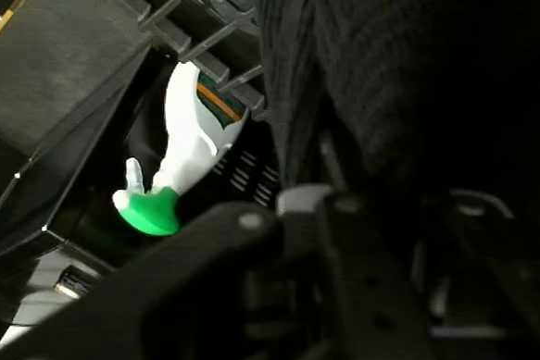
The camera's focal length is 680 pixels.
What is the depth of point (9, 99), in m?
1.20
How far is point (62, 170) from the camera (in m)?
0.90
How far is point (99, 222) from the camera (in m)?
0.80
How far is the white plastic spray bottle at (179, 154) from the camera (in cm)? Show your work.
Real span ~ 19.7 cm
Opposite edges: (140, 231), (215, 85)
Apparent span = sqrt((215 - 140)**2 + (231 - 85)**2) = 164 px
Depth = focal length * real span / apparent span = 680 * 19.7 / 164 = 81.7 cm
